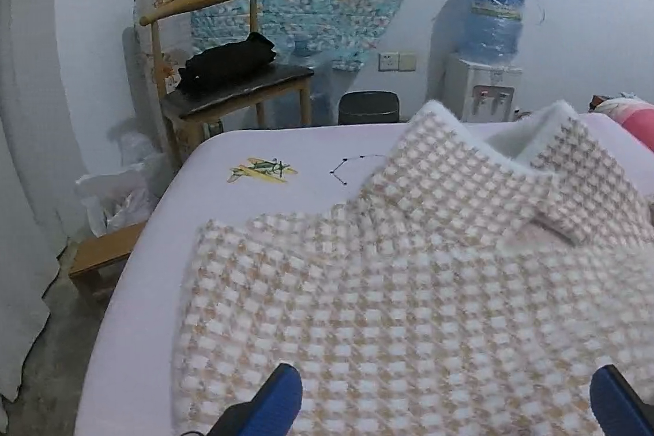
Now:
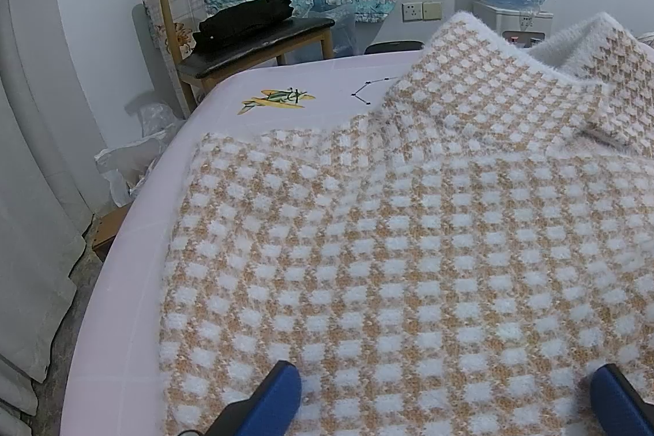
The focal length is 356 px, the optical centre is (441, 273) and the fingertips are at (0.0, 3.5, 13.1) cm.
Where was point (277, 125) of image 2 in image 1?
[266, 205]
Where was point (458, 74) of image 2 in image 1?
[425, 169]
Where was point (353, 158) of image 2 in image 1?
[334, 247]
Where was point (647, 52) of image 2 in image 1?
[600, 136]
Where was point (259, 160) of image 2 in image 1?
[256, 251]
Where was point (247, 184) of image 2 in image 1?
[247, 272]
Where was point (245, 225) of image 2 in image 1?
[245, 307]
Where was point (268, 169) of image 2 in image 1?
[264, 259]
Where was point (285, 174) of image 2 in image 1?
[278, 264]
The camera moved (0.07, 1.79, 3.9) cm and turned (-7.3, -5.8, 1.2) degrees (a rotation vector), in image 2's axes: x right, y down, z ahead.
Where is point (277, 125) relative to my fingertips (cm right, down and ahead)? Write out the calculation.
Match in image 1: (266, 205)
Lens distortion: too large to triangulate
Depth by eye ~ 22.3 cm
Right of the camera ~ -12.0 cm
Down from the camera ~ -10.8 cm
Offset = (right, down, depth) - fingertips = (-12.0, -10.8, 22.3) - (0.0, 3.5, 13.1) = (-12.0, -14.3, 9.2) cm
Would closing now pinch that exact spot? no
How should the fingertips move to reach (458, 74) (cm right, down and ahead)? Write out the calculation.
Match in image 1: (425, 169)
Lens distortion: too large to triangulate
Depth by eye ~ 19.2 cm
Right of the camera ~ 1.0 cm
Down from the camera ~ -12.1 cm
Offset = (right, down, depth) - fingertips = (1.0, -12.1, 19.2) - (0.0, 3.5, 13.1) = (1.0, -15.6, 6.1) cm
Would closing now pinch that exact spot? no
